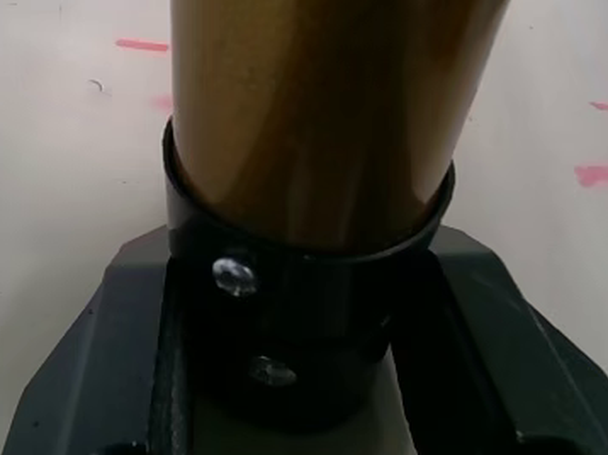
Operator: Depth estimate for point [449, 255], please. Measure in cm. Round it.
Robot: 8 centimetres.
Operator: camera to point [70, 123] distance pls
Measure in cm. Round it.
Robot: Roughly 12 centimetres.
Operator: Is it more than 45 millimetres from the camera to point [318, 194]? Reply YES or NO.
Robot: YES
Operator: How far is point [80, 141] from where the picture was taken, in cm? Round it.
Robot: Close to 11 centimetres.
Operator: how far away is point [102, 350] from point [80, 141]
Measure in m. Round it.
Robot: roughly 0.06 metres
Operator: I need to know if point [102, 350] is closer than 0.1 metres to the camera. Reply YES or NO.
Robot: YES
